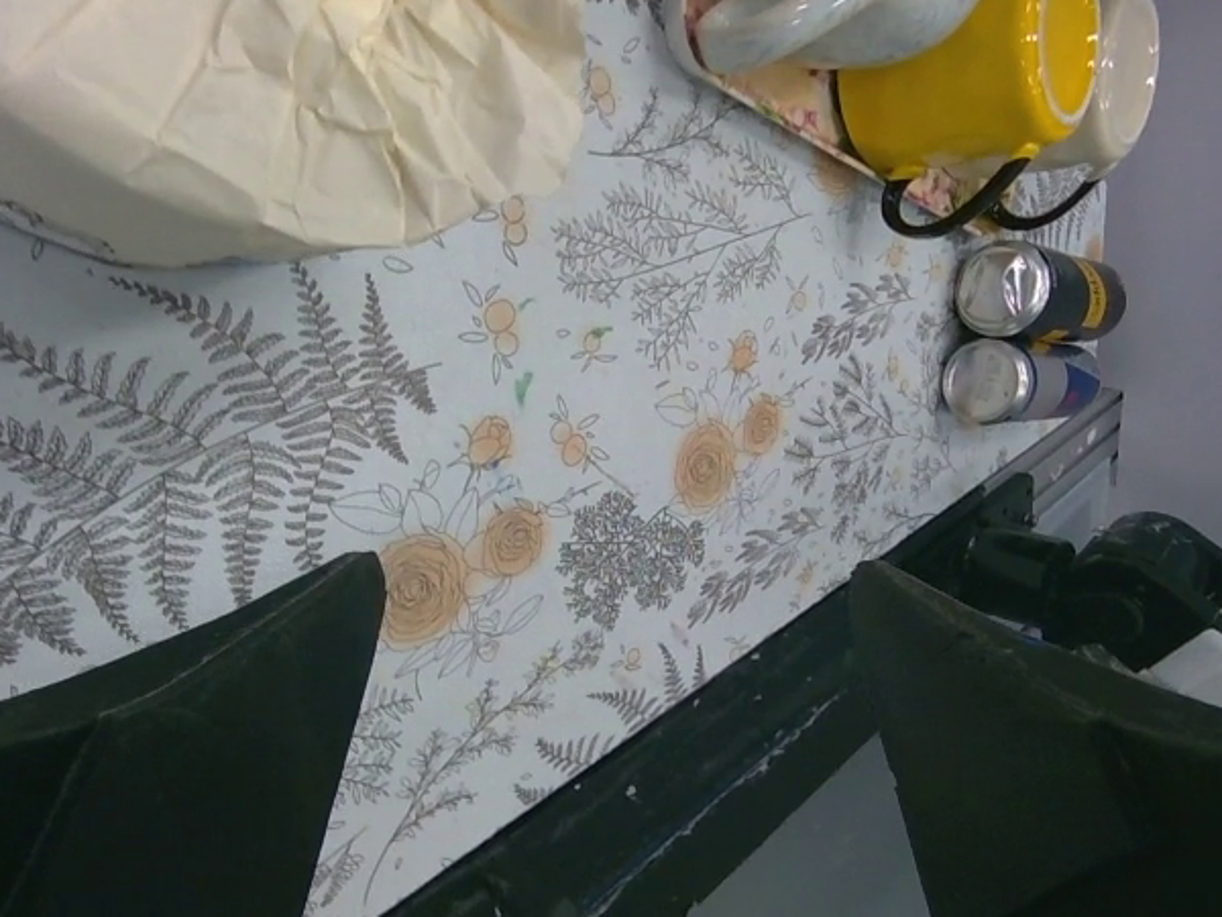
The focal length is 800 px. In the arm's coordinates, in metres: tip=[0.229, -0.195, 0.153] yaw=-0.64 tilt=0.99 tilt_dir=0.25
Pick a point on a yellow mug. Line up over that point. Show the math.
Yellow mug: pixel (1001, 90)
Going straight down, the gripper lands at: (317, 480)
Error right in the image ≈ 0.253 m
Error up in the image ≈ 0.143 m
Image right, in the arm's axes = (cos(yaw), sin(yaw)) = (cos(-0.64), sin(-0.64)) = (0.802, -0.597)
Image up, in the arm's axes = (-sin(yaw), cos(yaw)) = (0.597, 0.802)
Move = error right × image right + error up × image up = 0.253 × (0.802, -0.597) + 0.143 × (0.597, 0.802) = (0.288, -0.036) m
Target = tip + move = (0.229, -0.195) + (0.288, -0.036) = (0.517, -0.231) m
Distance to move = √(0.288² + (-0.036)²) = 0.290 m
Lined up before the move (within 0.02 m)? 0.290 ≥ 0.02, so no
